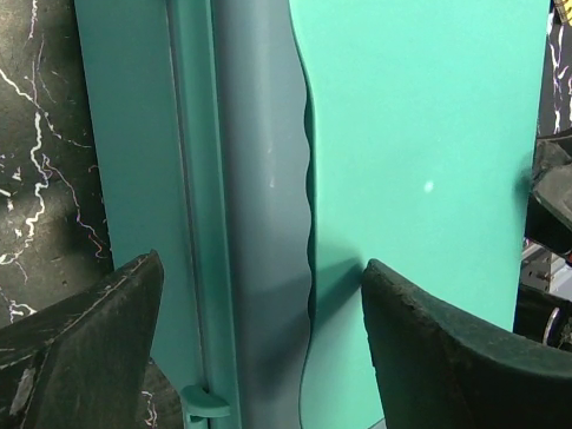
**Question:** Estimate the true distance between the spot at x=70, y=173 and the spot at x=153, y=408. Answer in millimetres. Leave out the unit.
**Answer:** 161

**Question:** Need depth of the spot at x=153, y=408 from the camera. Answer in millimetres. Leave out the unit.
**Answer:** 295

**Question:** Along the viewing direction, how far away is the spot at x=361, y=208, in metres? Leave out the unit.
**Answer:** 0.144

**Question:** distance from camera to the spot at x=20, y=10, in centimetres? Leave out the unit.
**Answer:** 20.6

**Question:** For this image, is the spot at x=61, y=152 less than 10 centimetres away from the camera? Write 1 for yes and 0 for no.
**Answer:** 0

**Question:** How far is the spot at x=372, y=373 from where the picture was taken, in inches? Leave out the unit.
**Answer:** 6.5

